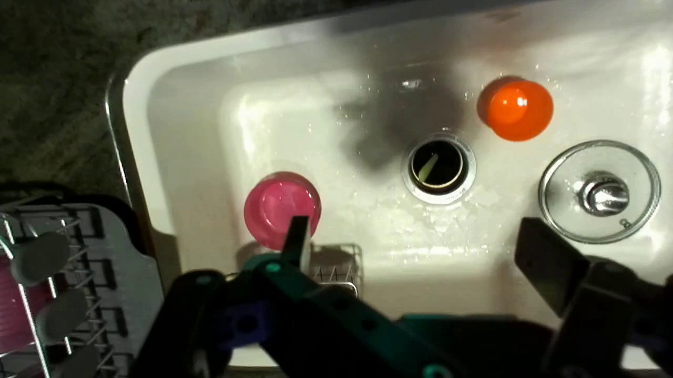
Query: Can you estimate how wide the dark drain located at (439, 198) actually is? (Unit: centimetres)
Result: Somewhere near 10.7 cm.
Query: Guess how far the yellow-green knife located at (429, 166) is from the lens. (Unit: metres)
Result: Roughly 0.606 m from the viewpoint.
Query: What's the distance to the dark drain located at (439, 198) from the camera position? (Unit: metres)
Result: Roughly 0.612 m from the viewpoint.
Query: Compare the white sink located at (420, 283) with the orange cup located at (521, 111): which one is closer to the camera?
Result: Should be the orange cup.
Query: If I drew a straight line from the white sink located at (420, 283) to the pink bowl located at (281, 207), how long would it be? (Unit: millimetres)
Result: It's about 261 mm.
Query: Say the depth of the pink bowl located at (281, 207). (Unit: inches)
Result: 25.4 in from the camera.
